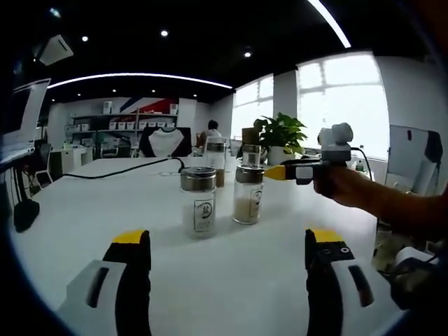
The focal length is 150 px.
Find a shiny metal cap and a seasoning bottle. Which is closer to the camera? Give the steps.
Shiny metal cap: pixel (212, 146), depth ≈ 38.7 cm
Seasoning bottle: pixel (248, 176), depth ≈ 20.9 cm
Comparison: 20.9 < 38.7
Answer: seasoning bottle
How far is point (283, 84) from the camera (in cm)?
258.5
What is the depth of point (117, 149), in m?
3.403
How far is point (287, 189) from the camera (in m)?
0.420
